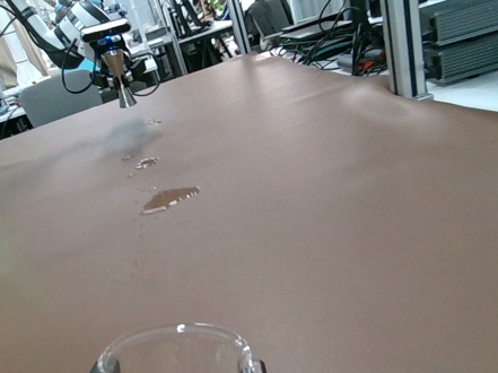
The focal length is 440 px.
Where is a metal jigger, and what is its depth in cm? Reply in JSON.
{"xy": [114, 55], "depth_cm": 98.0}
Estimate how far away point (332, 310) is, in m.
0.337
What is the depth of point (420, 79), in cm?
68.0
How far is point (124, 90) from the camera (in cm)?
104.3
